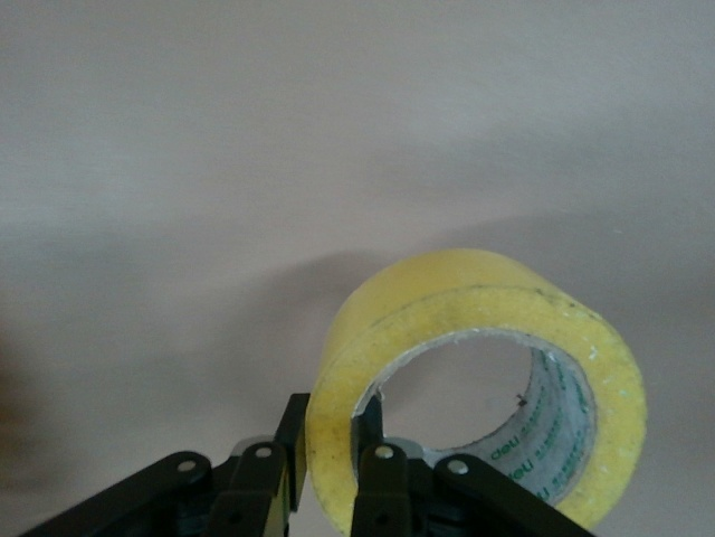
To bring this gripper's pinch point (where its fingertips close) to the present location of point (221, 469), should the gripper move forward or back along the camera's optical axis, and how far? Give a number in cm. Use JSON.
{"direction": "back", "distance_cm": 4.6}

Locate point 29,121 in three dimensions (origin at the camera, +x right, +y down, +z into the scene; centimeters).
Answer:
(-17.3, -7.9, 22.4)

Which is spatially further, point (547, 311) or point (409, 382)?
point (409, 382)

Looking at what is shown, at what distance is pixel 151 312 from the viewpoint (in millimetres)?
251

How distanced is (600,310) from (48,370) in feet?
1.132

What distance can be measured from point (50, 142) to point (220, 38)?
0.346ft

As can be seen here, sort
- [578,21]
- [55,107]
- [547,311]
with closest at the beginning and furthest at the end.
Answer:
1. [547,311]
2. [55,107]
3. [578,21]

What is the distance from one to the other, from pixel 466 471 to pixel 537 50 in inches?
9.35

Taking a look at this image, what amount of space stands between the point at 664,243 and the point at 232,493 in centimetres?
30.1

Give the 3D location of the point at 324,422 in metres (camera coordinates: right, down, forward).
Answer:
(-0.012, 0.047, 0.137)

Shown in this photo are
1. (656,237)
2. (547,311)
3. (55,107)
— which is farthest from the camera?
(656,237)

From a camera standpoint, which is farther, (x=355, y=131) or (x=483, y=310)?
(x=355, y=131)

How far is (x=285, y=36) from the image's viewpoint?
23.0cm

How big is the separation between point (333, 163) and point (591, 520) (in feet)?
0.659

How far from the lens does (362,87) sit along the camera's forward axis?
24.0 cm

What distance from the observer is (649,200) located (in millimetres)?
273

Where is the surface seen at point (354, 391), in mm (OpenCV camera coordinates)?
(-2, 37, 135)

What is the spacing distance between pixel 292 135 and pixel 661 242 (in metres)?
0.245

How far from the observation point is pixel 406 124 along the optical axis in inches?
9.71

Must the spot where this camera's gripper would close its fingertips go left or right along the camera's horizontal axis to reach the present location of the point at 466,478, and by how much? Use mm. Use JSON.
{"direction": "right", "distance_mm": 36}

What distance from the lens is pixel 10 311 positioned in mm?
242

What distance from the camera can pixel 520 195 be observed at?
263mm

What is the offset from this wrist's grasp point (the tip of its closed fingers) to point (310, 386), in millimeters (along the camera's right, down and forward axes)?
(-22, 9, 108)

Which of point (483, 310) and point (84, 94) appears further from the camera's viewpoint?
point (84, 94)

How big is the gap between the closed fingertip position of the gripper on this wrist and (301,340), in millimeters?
107

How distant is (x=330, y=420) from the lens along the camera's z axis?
0.137m

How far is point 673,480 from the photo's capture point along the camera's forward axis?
1.056 ft
